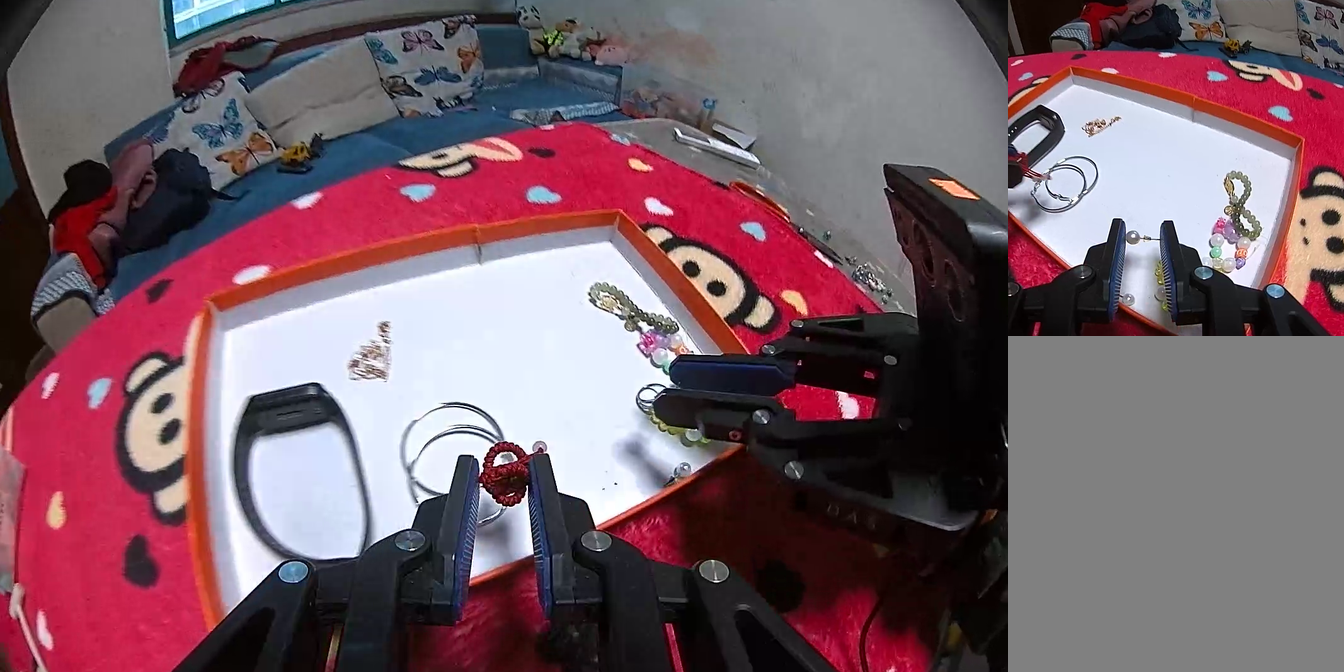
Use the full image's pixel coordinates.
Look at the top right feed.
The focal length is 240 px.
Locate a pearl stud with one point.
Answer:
(1133, 236)

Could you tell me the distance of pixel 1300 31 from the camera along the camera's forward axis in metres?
1.301

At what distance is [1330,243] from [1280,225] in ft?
0.187

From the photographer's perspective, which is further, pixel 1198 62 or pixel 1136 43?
pixel 1136 43

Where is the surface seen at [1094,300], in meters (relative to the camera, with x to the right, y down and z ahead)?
(-0.025, 0.044, 0.066)

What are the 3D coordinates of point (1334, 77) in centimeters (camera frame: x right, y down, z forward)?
(102.8, -55.0, 118.2)

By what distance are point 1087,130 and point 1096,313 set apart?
0.207 meters

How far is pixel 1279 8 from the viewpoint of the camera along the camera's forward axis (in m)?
1.255

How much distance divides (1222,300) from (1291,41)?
1.746 meters

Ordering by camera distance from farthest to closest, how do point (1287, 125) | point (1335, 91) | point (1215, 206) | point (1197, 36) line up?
point (1197, 36) > point (1335, 91) > point (1287, 125) > point (1215, 206)

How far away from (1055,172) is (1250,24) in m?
1.639

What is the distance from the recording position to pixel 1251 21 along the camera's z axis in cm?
134.4

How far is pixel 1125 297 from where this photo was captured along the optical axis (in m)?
0.134

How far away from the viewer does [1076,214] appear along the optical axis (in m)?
0.173

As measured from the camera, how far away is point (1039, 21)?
1829 millimetres

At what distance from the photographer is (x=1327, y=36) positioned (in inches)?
48.74

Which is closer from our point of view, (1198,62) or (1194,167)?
(1194,167)

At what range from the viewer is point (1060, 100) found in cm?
27.5
